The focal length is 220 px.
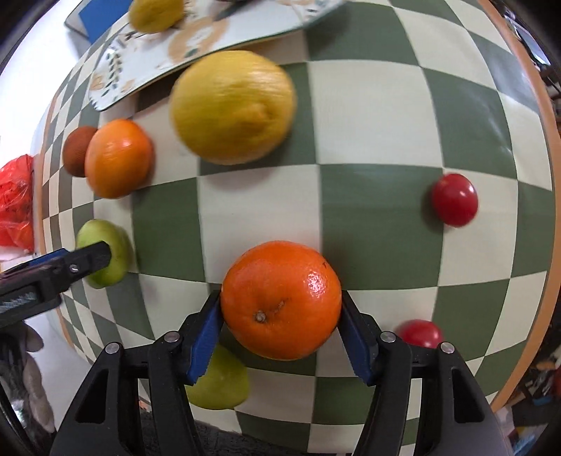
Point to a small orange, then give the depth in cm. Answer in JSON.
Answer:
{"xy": [281, 299], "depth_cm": 8.1}

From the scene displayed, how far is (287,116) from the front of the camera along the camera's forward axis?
0.09 metres

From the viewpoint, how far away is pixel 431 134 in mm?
95

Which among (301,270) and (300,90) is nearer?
(301,270)

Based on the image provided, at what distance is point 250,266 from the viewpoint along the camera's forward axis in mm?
90

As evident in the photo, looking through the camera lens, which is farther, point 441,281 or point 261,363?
point 261,363

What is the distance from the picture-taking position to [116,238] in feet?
0.46

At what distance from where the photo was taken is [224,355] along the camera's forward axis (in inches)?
5.04

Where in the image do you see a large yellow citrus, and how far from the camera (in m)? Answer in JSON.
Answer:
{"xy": [232, 106], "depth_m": 0.071}

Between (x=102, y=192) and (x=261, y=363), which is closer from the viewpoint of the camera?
(x=102, y=192)

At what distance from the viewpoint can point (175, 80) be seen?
127 millimetres

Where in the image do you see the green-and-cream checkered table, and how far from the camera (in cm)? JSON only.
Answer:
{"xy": [403, 119], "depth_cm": 9.9}

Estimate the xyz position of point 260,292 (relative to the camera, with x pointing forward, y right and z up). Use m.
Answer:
(0.084, -0.007, -0.022)

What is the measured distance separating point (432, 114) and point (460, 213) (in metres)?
0.07

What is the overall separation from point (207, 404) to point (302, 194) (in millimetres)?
148

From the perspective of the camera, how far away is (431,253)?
0.351 ft

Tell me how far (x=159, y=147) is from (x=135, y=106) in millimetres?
68

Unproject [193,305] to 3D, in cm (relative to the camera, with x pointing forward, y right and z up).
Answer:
(15.3, -6.7, -5.3)

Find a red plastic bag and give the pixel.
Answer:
(15,203)

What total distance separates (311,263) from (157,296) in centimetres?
14.5

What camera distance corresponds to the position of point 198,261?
0.475 ft
